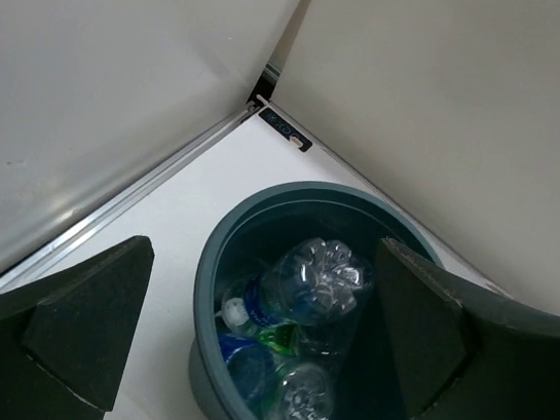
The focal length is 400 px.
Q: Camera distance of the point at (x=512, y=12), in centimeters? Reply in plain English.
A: From the viewpoint of this photo, the point at (x=512, y=12) is 47.1 centimeters away.
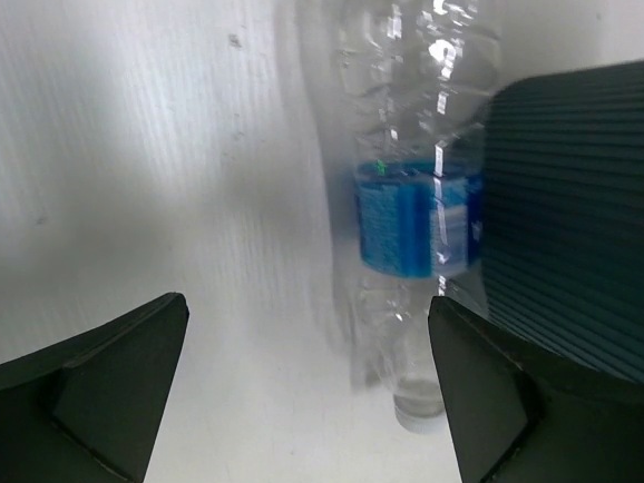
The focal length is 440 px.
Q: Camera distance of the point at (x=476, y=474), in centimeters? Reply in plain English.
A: From the viewpoint of this photo, the point at (x=476, y=474) is 10.0 centimeters away.
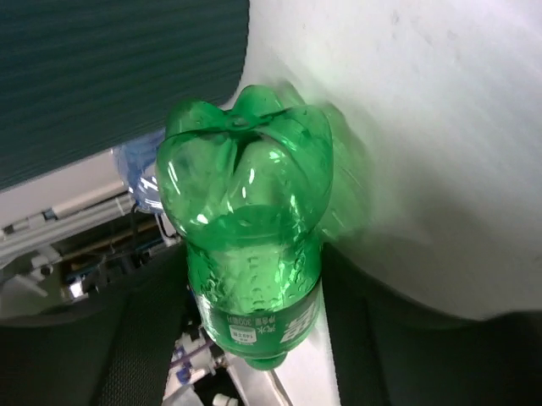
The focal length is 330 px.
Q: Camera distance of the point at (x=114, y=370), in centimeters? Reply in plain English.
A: From the viewpoint of this photo, the point at (x=114, y=370) is 7.7 centimeters away.
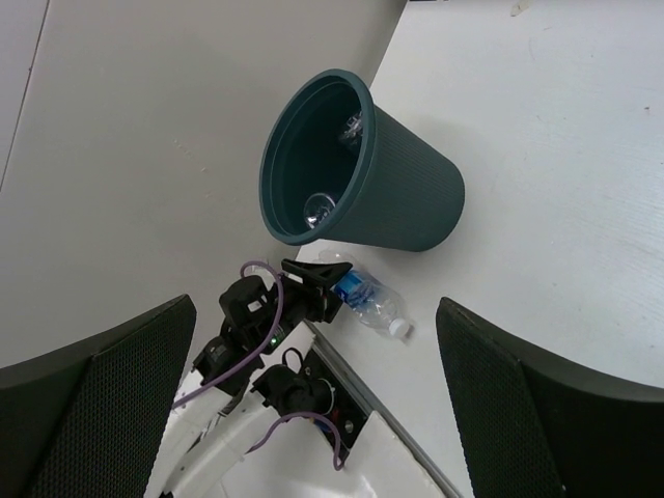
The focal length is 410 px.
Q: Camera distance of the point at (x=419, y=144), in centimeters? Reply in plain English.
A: From the viewpoint of this photo, the point at (x=419, y=144) is 55.0 centimeters away.
